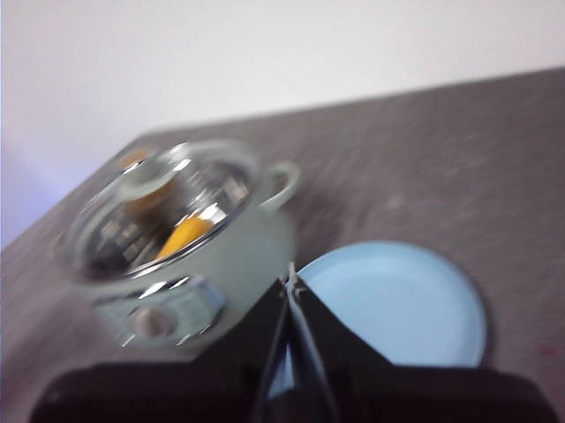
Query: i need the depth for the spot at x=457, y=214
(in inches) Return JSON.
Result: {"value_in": 18.4}
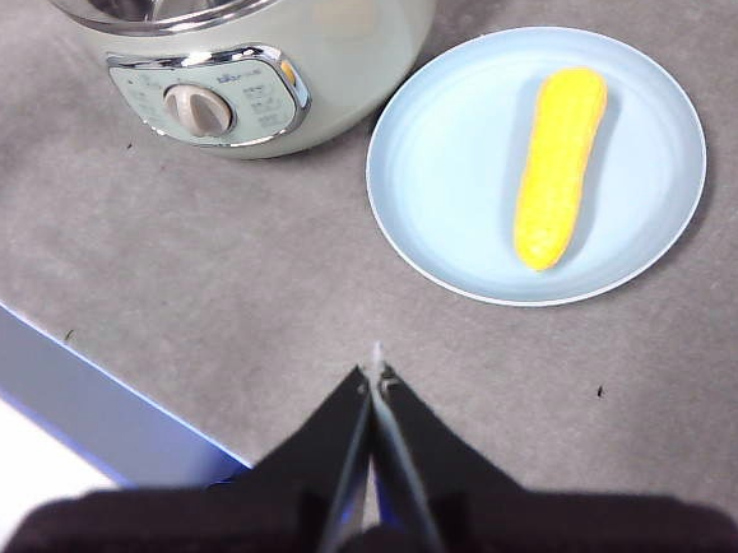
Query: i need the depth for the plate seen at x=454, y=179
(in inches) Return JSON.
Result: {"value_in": 15.0}
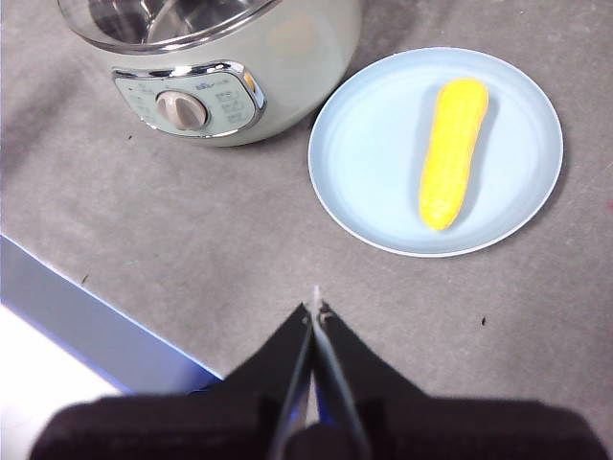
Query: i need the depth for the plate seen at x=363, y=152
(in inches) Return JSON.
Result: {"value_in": 15.3}
